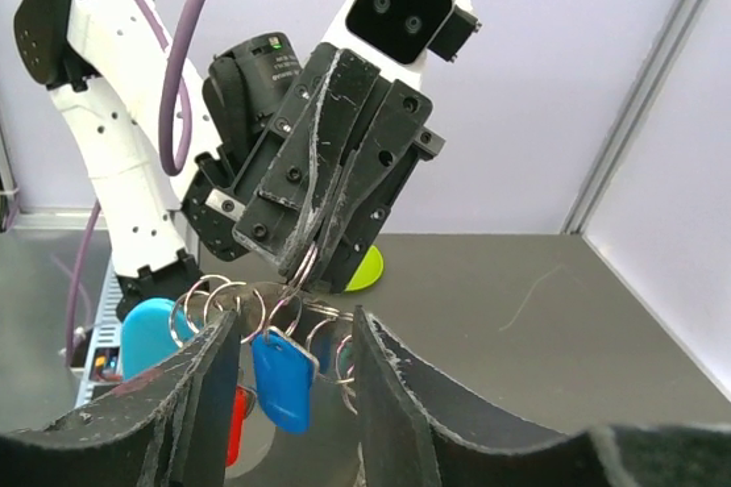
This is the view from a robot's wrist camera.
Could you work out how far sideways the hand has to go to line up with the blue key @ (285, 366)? 4 mm left
